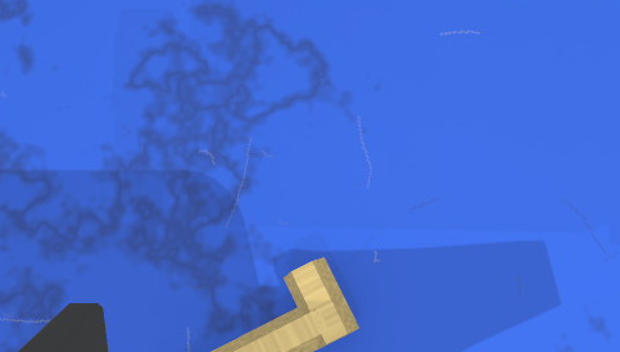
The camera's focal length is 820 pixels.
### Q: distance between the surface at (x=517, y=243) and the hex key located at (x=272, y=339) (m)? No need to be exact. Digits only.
0.06

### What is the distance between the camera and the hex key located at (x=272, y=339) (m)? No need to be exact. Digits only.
0.17

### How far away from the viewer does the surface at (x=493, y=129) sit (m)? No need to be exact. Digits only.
0.18

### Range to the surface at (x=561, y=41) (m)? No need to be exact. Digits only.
0.18

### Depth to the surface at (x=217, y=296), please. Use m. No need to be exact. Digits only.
0.18

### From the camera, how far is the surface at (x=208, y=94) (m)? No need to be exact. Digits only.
0.19

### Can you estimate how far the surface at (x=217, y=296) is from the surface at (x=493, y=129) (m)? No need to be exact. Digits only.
0.07

